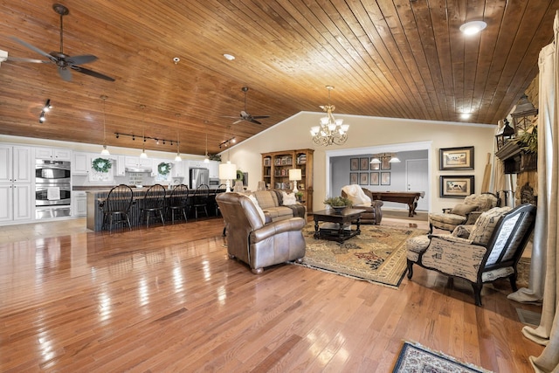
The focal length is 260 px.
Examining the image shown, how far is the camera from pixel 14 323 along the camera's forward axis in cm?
203

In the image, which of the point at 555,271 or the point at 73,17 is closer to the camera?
the point at 555,271

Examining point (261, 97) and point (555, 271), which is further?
point (261, 97)

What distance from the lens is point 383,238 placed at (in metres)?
4.86

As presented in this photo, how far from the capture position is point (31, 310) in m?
2.24

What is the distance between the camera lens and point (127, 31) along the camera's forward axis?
3623 mm

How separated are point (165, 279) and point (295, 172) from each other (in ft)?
16.8

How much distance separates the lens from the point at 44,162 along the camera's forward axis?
709 cm

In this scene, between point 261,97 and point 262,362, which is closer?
point 262,362

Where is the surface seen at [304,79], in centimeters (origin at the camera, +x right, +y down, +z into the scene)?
(44, -187, 454)

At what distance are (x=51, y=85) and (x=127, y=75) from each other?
140 cm

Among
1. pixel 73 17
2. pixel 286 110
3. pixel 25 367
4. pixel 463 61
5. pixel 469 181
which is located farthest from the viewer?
pixel 286 110

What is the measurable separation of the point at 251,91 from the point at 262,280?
4.77 m

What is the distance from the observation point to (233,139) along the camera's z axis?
979cm

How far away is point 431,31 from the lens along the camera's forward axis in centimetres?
234

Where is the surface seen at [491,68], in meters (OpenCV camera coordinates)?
(2.37, -1.32, 2.89)

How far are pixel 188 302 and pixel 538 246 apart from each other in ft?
10.3

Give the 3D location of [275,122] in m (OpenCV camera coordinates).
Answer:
(-0.14, -2.25, 9.11)

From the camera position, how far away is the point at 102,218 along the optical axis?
235 inches

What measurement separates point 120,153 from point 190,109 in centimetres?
358

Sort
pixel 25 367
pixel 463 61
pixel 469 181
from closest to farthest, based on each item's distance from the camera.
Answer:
pixel 25 367
pixel 463 61
pixel 469 181

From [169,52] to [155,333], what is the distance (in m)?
4.22

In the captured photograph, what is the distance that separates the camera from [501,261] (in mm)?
2486
